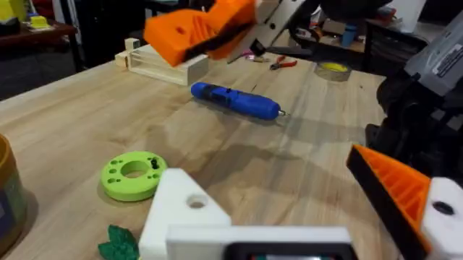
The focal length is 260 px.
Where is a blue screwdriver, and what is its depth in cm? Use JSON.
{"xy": [253, 105], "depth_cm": 54.0}
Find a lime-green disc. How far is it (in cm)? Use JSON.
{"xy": [134, 188], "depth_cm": 34.2}
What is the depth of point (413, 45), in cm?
128.5
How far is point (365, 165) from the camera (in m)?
0.17
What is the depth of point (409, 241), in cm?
15.5
